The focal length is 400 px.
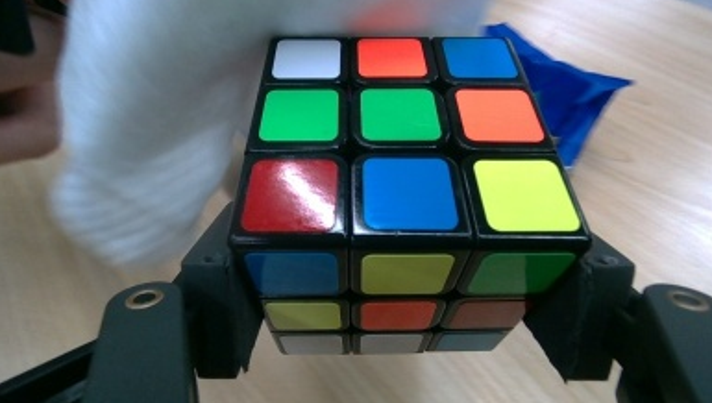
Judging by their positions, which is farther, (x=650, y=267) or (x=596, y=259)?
(x=650, y=267)

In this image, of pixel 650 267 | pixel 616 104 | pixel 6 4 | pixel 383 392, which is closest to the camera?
pixel 6 4

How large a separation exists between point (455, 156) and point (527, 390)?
0.121 m

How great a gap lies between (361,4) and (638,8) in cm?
39.3

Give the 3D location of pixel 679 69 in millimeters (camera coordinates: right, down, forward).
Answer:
(242, -99, 298)

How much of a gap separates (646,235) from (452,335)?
161mm

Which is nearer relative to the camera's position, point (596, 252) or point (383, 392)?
point (596, 252)

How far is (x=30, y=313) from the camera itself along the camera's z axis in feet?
0.562

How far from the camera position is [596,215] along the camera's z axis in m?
0.208

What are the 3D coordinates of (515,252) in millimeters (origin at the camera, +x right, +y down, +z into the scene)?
(27, 9, 68)

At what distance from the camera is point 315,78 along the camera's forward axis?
0.280ft

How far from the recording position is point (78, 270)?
18.5cm

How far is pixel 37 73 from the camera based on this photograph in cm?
11.7

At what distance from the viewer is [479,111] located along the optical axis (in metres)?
0.081

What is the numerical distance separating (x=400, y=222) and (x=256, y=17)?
64 mm

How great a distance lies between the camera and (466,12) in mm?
93

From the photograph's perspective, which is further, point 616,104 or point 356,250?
point 616,104

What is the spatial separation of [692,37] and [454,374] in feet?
1.167

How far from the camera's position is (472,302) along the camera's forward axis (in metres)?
0.082

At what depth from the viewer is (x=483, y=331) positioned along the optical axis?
0.094 metres

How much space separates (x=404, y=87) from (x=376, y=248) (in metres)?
0.037

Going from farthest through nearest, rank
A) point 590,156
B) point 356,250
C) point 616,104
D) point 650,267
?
point 616,104, point 590,156, point 650,267, point 356,250

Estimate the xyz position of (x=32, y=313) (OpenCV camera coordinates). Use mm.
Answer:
(-140, 48, 171)
